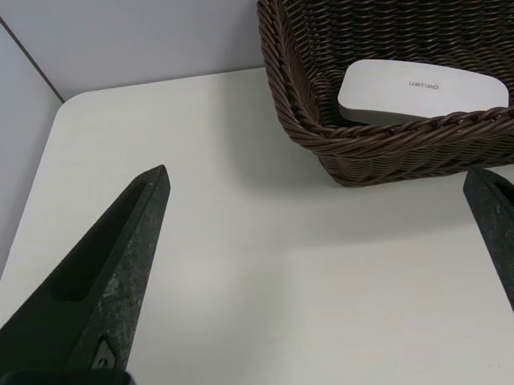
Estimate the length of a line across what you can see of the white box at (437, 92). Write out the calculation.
Actual span ≈ 13.2 cm
Endpoints: (339, 92), (508, 92)
Span in pixels = 508 - 339 = 169 px
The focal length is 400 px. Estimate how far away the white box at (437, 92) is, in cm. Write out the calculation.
Depth = focal length * actual span / span in pixels = 400 * 13.2 / 169 = 31.2 cm
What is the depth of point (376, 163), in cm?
27.0
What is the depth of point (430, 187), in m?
0.311
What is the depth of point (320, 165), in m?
0.335
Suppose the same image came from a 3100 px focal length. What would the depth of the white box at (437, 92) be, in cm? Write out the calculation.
Depth = focal length * actual span / span in pixels = 3100 * 13.2 / 169 = 242.1 cm
